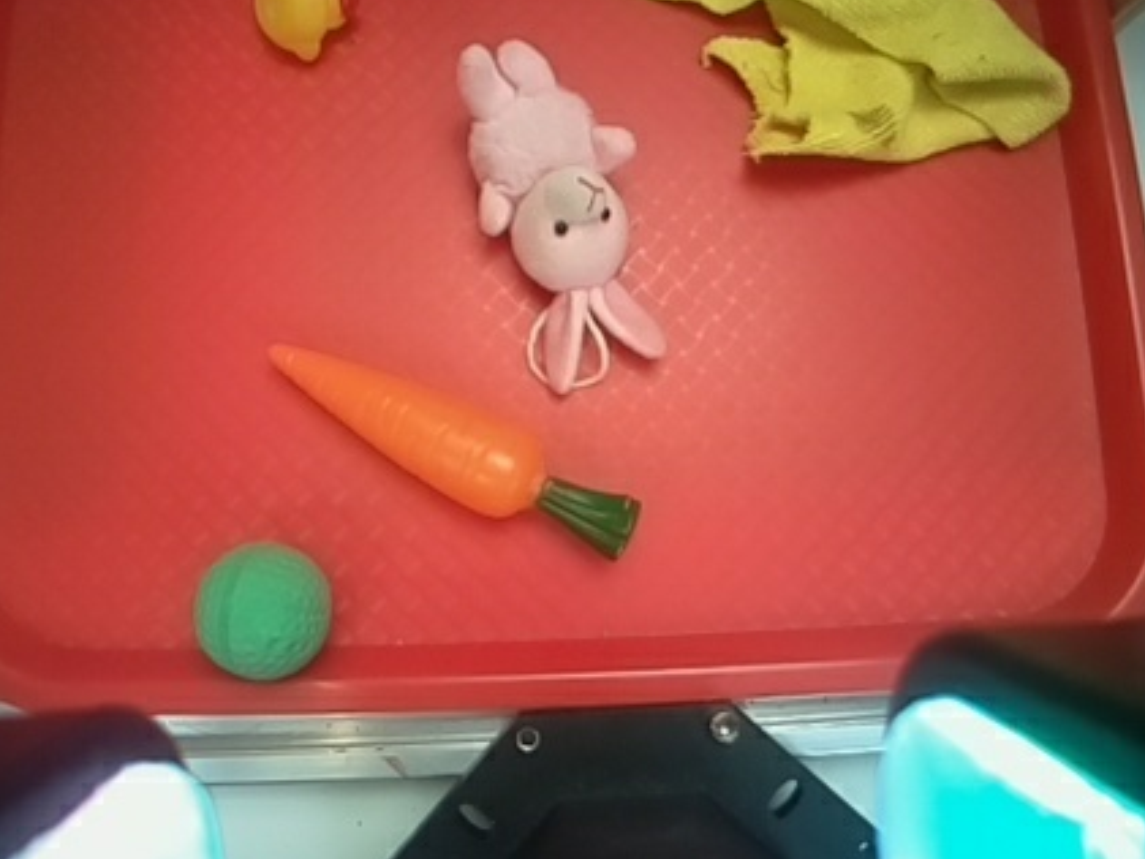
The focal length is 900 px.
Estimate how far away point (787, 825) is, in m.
0.258
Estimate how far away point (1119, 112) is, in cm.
29.1
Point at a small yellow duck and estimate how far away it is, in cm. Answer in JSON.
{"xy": [297, 4], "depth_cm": 28.7}
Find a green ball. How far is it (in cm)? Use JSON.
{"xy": [265, 610], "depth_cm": 25.7}
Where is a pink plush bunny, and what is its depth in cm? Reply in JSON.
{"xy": [550, 199], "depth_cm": 26.5}
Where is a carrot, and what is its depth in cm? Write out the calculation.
Position in the image: (439, 436)
Edges: (278, 370), (631, 533)
Size in pixels = sqrt((631 - 278)^2 + (533 - 370)^2) = 389 px
Physical size: about 12.4 cm
Distance = focal length * physical size / size in pixels = 900 * 12.4 / 389 = 28.7 cm
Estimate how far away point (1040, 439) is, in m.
0.293
